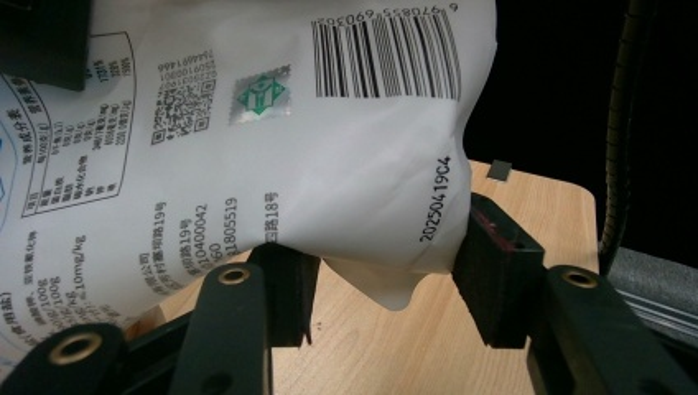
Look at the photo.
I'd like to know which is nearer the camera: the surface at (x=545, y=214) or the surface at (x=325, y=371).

the surface at (x=325, y=371)

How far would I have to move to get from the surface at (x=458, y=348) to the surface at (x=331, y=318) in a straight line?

7.7 cm

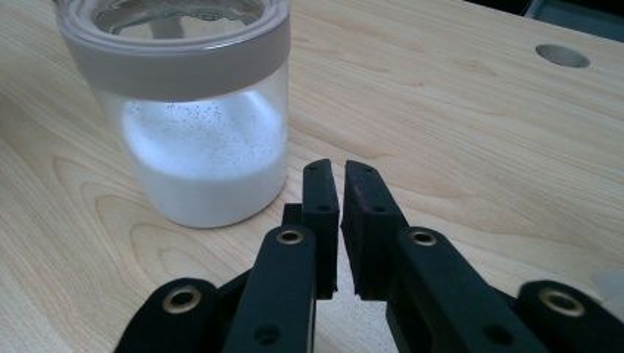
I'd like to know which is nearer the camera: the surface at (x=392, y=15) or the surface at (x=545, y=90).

the surface at (x=545, y=90)

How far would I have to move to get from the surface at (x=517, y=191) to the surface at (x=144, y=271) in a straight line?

20.4 cm

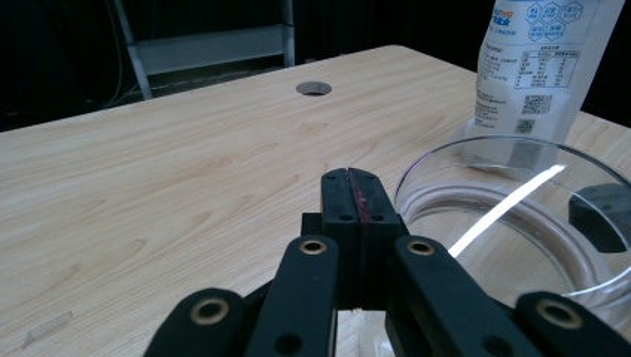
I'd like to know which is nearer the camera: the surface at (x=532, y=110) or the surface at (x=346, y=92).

the surface at (x=532, y=110)

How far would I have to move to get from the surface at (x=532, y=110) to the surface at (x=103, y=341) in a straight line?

33.4 cm

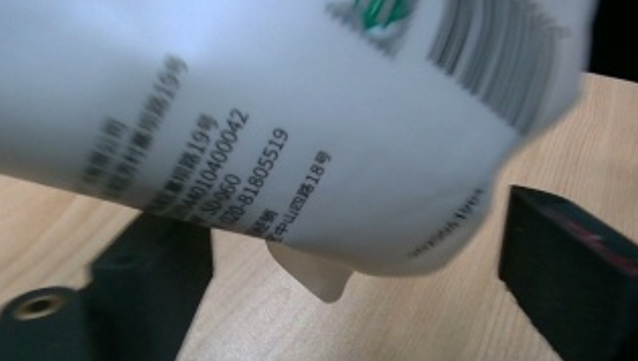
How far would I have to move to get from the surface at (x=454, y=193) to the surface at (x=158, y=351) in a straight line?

5.5 cm

